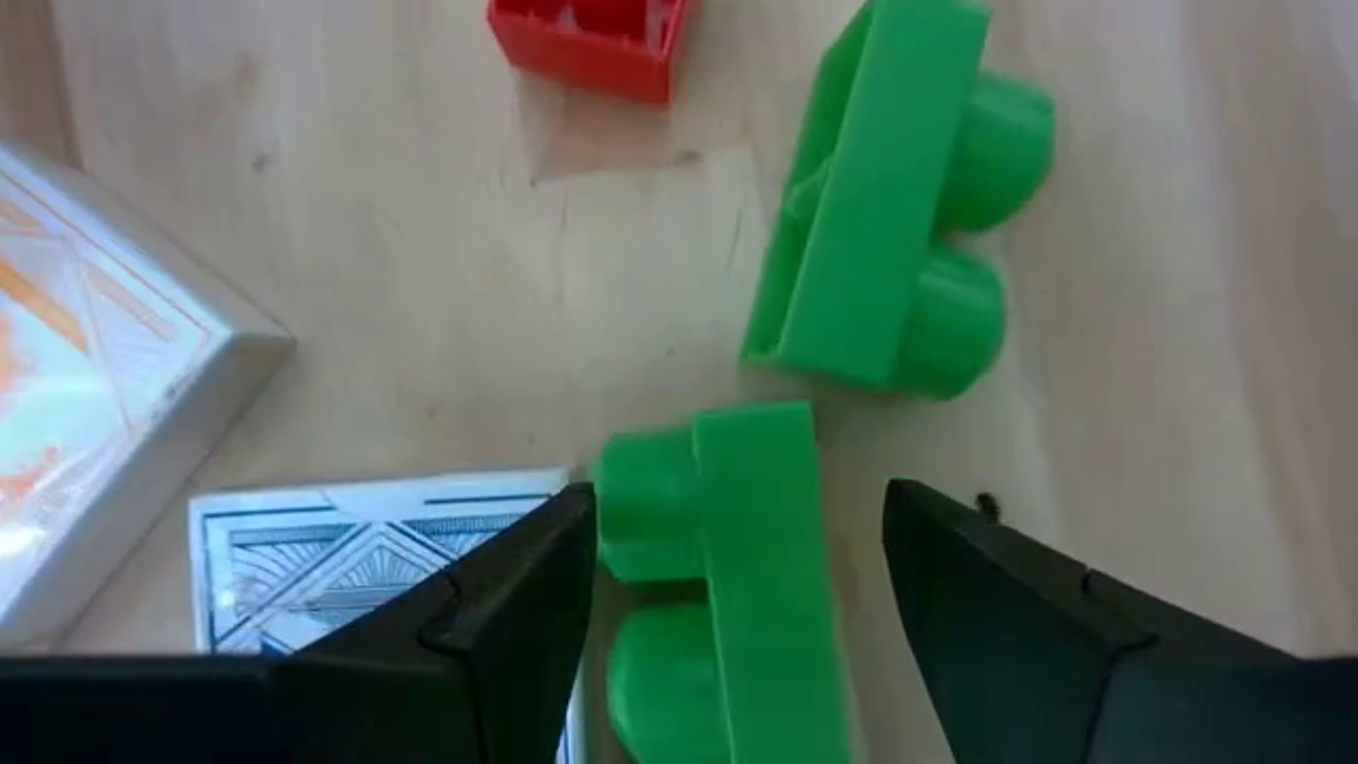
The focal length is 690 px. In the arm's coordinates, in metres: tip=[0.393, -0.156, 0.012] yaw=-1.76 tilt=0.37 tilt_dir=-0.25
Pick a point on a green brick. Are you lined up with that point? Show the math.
Green brick: at (722, 563)
Where the gripper would land: (749, 508)
Offset right in the picture ≈ -0.005 m
Offset up in the picture ≈ -0.007 m
Picture right, in the arm's axes = (cos(yaw), sin(yaw)) = (cos(-1.76), sin(-1.76)) = (-0.188, -0.982)
Picture up, in the arm's axes = (-sin(yaw), cos(yaw)) = (0.982, -0.188)
Move = offset right × picture right + offset up × picture up = -0.005 × (-0.188, -0.982) + (-0.007) × (0.982, -0.188) = (-0.006, 0.006) m
New position = tip + move = (0.393, -0.156) + (-0.006, 0.006) = (0.387, -0.150) m
Length of the move = √((-0.006)² + 0.006²) = 0.008 m
Lined up (within 0.02 m)? 0.008 < 0.02, so yes
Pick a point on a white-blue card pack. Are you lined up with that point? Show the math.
White-blue card pack: at (374, 571)
Where the gripper would land: (749, 508)
Offset right in the picture ≈ -0.063 m
Offset up in the picture ≈ -0.012 m
Picture right, in the arm's axes = (cos(yaw), sin(yaw)) = (cos(-1.76), sin(-1.76)) = (-0.188, -0.982)
Picture up, in the arm's axes = (-sin(yaw), cos(yaw)) = (0.982, -0.188)
Move = offset right × picture right + offset up × picture up = -0.063 × (-0.188, -0.982) + (-0.012) × (0.982, -0.188) = (0.000, 0.064) m
New position = tip + move = (0.393, -0.156) + (0.000, 0.064) = (0.393, -0.092) m
Length of the move = √(0.000² + 0.064²) = 0.064 m
Lined up (within 0.02 m)? 0.064 ≥ 0.02, so no
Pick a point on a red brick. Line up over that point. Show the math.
Red brick: at (593, 39)
Where the gripper would land: (749, 508)
Offset right in the picture ≈ -0.025 m
Offset up in the picture ≈ 0.077 m
Picture right, in the arm's axes = (cos(yaw), sin(yaw)) = (cos(-1.76), sin(-1.76)) = (-0.188, -0.982)
Picture up, in the arm's axes = (-sin(yaw), cos(yaw)) = (0.982, -0.188)
Move = offset right × picture right + offset up × picture up = -0.025 × (-0.188, -0.982) + 0.077 × (0.982, -0.188) = (0.080, 0.010) m
New position = tip + move = (0.393, -0.156) + (0.080, 0.010) = (0.473, -0.146) m
Length of the move = √(0.080² + 0.010²) = 0.081 m
Lined up to begin with (within 0.02 m)? 0.081 ≥ 0.02, so no
